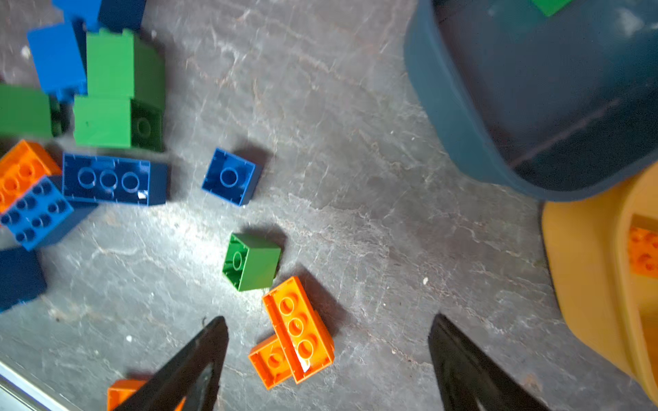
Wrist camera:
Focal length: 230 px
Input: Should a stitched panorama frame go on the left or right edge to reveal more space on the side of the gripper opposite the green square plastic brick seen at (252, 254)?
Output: Right.
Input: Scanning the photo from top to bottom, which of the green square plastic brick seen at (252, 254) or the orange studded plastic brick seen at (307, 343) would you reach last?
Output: The orange studded plastic brick.
